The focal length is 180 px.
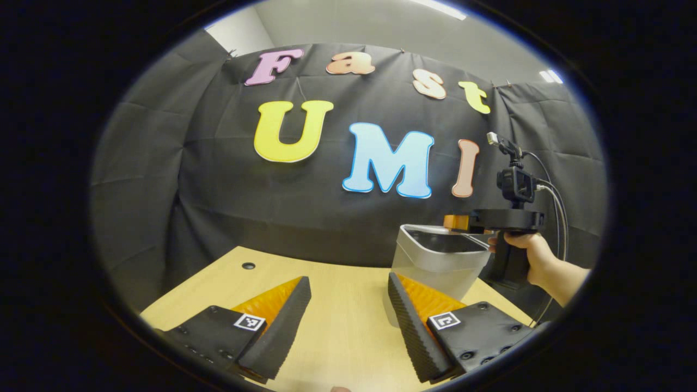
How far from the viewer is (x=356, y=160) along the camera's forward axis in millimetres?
673

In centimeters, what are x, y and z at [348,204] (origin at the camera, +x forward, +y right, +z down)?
(70.8, 1.0, 1.9)

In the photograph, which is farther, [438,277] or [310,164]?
[310,164]

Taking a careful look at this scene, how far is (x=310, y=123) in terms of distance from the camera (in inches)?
25.29

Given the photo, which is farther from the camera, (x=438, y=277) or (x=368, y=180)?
(x=368, y=180)

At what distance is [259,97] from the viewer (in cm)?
60.1

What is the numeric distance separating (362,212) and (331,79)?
70.5 centimetres

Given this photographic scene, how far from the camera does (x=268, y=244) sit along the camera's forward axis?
0.73m

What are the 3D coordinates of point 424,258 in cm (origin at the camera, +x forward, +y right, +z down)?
(29.4, 15.0, 12.5)

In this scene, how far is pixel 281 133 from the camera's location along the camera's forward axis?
25.49 inches

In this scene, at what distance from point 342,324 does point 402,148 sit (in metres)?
0.74

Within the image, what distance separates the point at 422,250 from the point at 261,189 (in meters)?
0.65

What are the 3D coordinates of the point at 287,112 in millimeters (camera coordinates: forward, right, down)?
(631, -255, -430)

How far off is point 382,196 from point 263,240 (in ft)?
1.90

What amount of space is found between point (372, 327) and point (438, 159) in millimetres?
750

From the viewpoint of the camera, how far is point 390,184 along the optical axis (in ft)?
2.27

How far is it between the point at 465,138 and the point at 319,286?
1006 mm

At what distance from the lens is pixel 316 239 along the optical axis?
2.393 feet

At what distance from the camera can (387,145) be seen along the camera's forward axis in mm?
667

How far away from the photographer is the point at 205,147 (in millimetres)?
616
